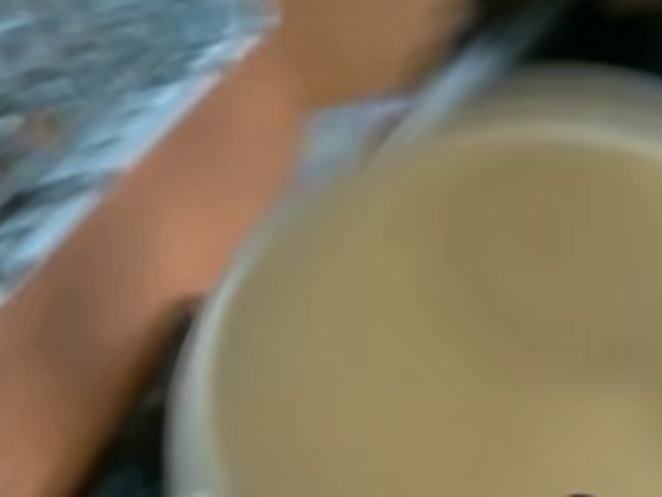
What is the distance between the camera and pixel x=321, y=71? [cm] ~94.7 centimetres
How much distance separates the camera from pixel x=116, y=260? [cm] ~59.0 centimetres
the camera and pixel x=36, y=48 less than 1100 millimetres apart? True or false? true
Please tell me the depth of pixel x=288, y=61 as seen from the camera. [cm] ~94.7 centimetres
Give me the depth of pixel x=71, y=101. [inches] ~21.9 inches
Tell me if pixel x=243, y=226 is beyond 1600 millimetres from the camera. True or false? false
